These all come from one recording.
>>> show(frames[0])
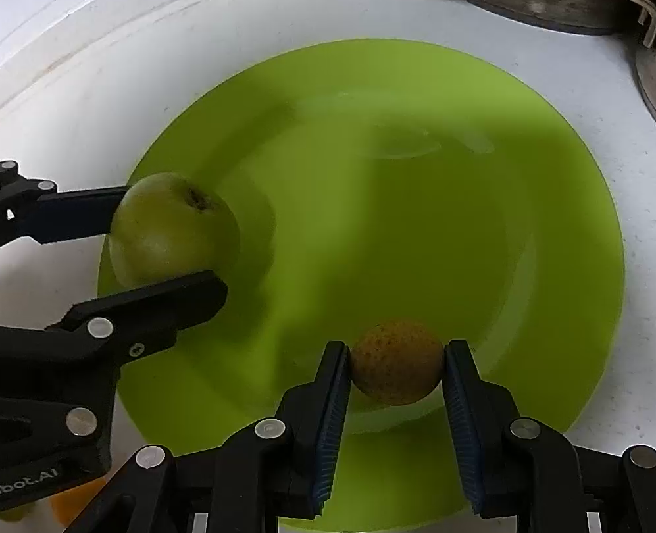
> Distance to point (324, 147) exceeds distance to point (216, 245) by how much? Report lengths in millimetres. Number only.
49
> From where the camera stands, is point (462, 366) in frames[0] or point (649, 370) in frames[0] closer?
point (462, 366) in frames[0]
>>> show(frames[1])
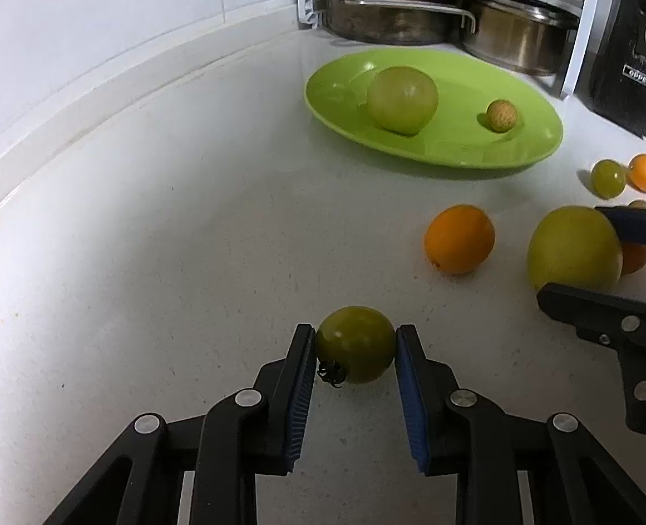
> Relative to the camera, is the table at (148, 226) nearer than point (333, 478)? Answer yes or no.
no
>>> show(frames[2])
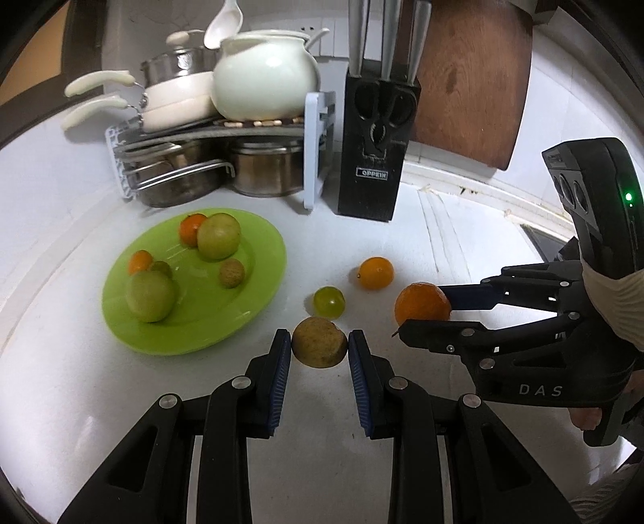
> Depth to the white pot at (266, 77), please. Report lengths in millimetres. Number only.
220
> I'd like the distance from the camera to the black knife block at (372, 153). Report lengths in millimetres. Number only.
291
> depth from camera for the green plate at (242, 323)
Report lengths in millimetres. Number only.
193
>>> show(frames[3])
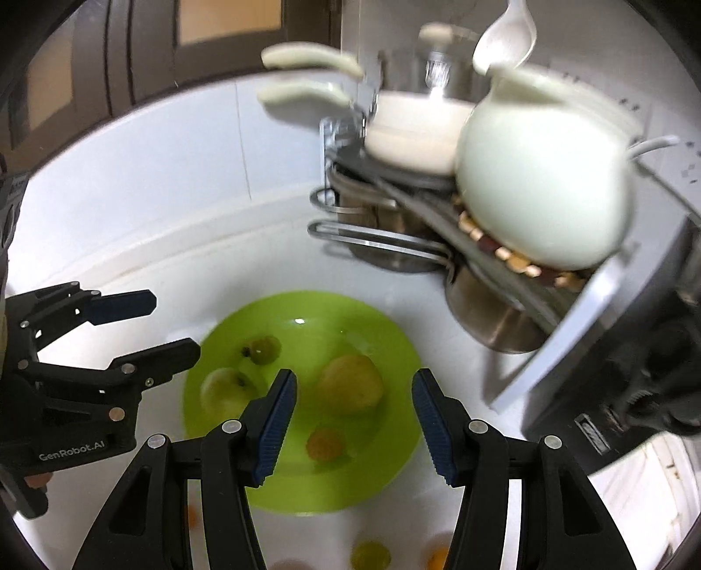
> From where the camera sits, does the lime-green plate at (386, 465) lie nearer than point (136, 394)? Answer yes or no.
no
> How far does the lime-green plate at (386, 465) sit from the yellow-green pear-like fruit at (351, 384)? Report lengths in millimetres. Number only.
69
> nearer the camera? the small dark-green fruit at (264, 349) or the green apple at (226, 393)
green apple
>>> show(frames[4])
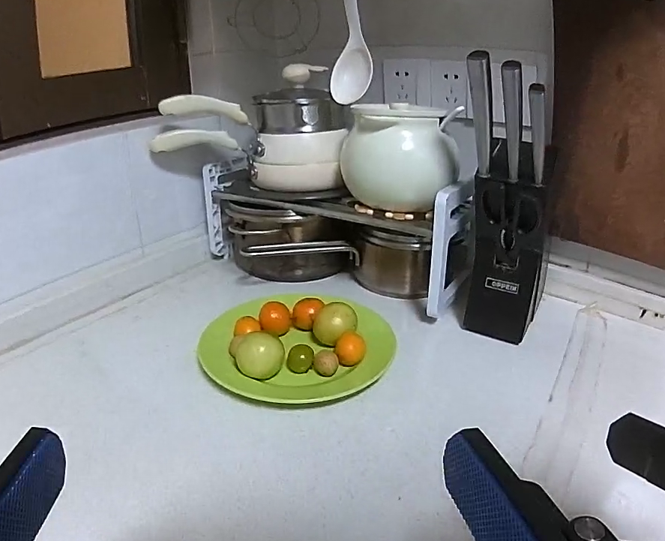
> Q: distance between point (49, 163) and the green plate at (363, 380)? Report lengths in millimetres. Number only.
476
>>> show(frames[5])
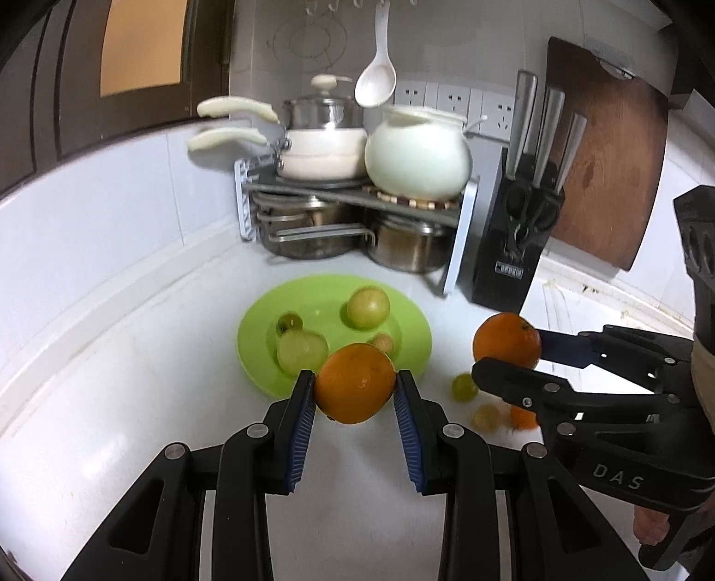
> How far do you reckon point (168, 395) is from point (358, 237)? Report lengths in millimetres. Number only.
403
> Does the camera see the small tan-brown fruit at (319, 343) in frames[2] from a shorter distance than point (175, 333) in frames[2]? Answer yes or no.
yes
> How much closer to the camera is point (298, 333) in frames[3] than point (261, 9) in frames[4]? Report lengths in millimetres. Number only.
403
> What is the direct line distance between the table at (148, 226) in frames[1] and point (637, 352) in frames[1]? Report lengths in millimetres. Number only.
251
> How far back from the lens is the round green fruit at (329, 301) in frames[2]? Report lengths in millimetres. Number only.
208
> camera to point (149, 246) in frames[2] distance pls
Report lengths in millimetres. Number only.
267
